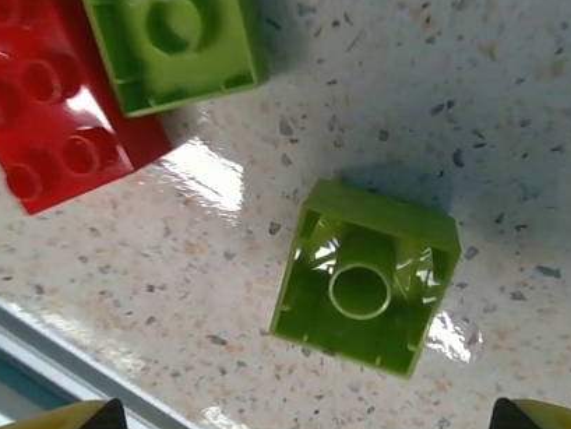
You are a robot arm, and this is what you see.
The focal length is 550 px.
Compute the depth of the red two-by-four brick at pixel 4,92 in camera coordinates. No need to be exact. ~12 centimetres
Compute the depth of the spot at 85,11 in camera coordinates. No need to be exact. ~11 centimetres
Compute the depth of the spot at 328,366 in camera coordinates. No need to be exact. ~14 centimetres
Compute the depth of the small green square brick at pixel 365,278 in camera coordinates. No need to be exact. ~11 centimetres
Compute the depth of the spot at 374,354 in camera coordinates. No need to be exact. ~11 centimetres
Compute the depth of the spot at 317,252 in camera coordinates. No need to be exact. ~11 centimetres
